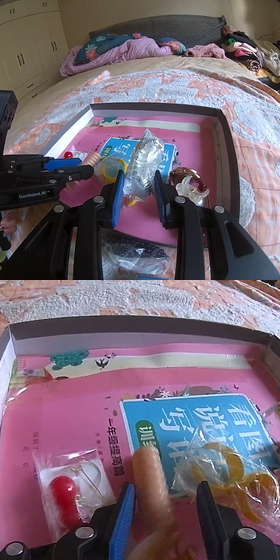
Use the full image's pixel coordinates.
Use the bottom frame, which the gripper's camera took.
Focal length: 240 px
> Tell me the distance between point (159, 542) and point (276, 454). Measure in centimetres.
12.7 cm
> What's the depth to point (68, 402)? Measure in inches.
6.9 in
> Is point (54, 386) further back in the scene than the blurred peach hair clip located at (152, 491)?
yes
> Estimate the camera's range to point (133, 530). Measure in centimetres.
11.8 cm
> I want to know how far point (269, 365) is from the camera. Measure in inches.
10.1 in
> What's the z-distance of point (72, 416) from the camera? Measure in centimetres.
16.6 cm
